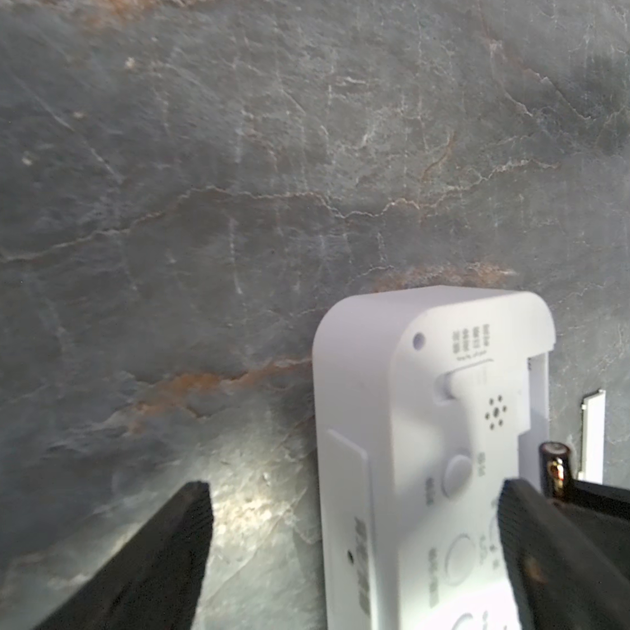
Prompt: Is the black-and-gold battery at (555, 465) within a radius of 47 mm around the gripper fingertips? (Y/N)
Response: N

